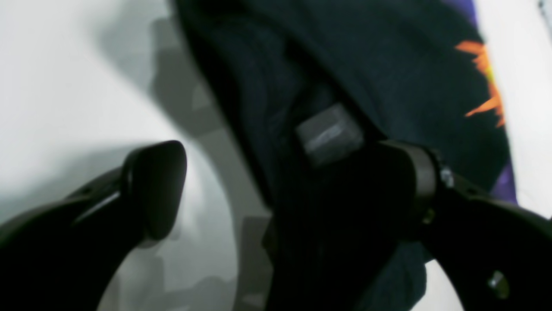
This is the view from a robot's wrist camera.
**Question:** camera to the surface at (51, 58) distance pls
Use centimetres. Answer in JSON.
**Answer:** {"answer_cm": 10.2}

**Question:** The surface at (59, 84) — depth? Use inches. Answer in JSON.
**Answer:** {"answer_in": 4.0}

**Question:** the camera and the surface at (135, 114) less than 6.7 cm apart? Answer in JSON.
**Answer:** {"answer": false}

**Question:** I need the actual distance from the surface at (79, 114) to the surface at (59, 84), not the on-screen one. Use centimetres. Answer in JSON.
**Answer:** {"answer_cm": 1.5}

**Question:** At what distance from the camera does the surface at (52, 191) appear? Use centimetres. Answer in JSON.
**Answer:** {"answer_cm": 9.9}

